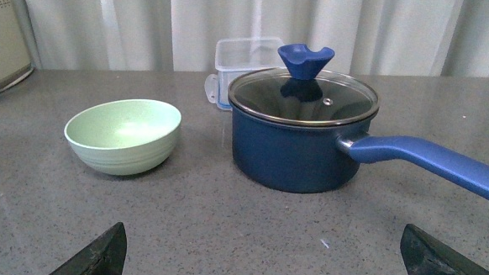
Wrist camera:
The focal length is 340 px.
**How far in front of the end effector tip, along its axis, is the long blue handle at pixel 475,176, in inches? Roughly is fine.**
5 inches.

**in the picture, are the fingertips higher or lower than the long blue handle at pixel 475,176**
Lower.

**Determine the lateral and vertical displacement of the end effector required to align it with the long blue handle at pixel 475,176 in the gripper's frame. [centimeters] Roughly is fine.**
Right by 17 centimeters, down by 6 centimeters.

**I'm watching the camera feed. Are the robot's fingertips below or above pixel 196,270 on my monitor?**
Above.

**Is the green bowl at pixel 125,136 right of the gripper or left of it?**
Left.

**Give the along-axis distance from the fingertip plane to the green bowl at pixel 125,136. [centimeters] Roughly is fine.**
33 centimeters.

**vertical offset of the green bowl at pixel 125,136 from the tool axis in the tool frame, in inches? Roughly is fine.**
Down by 5 inches.

